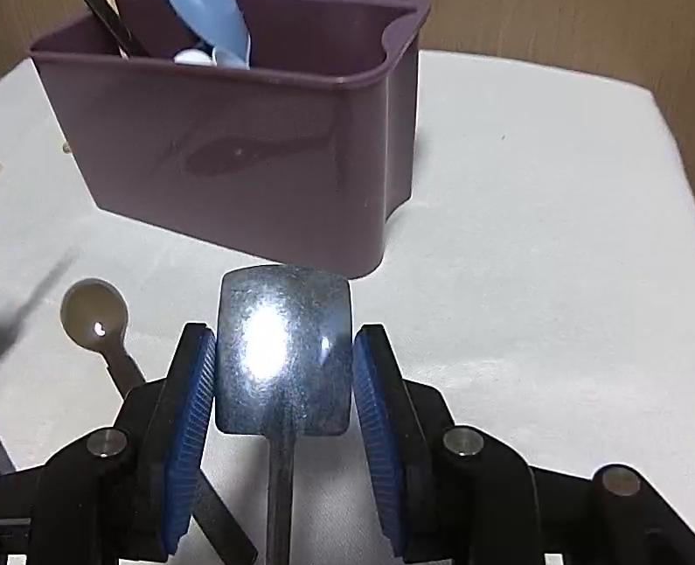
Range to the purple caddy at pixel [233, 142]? about 21 cm
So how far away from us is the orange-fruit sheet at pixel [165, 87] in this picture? not in frame
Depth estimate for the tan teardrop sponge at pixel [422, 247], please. no tan teardrop sponge in this image
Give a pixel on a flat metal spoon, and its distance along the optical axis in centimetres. [284, 352], 12 cm
